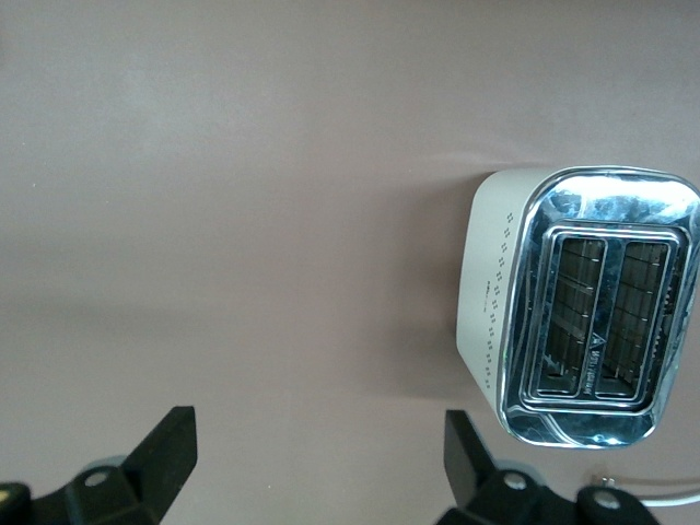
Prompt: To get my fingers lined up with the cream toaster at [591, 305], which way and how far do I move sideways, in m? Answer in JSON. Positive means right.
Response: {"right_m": 0.211}

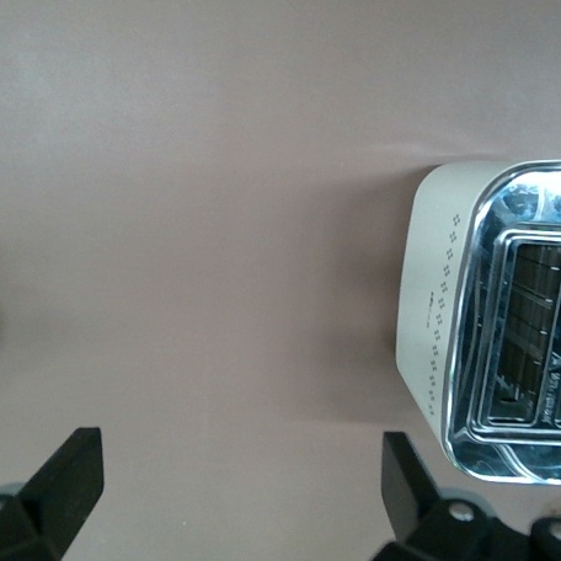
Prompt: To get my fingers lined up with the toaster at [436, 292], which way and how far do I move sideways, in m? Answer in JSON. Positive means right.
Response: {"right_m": 0.141}

